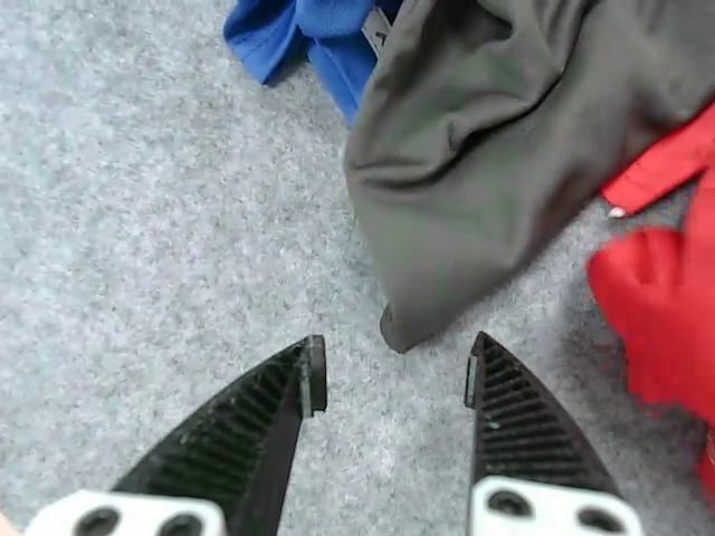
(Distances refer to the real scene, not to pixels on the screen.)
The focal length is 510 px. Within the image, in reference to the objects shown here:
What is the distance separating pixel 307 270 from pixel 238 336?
36 millimetres

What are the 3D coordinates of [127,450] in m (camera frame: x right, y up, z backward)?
(-0.082, -0.071, -0.194)

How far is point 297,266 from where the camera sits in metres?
0.19

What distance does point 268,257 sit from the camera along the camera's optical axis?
7.49 inches

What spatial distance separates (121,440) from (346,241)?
0.11 metres

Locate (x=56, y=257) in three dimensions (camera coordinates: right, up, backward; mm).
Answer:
(-110, 2, -194)

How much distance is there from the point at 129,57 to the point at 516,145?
5.69 inches

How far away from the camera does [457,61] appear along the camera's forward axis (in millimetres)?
170

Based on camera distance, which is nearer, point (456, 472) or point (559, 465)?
point (559, 465)

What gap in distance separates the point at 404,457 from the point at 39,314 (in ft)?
0.49

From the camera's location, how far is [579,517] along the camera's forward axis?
7.2cm

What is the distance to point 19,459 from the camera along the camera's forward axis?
19.6 centimetres

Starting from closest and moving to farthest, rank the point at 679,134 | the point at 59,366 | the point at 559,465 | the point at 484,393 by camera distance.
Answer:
the point at 559,465 → the point at 484,393 → the point at 679,134 → the point at 59,366

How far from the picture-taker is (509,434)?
0.301ft

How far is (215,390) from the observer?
192mm

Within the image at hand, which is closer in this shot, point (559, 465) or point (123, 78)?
point (559, 465)

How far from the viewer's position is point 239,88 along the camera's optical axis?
0.19 meters

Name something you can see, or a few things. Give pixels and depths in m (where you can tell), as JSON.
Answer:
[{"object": "blue shirt", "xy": [302, 34]}, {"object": "olive shirt", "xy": [492, 155], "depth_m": 0.171}]
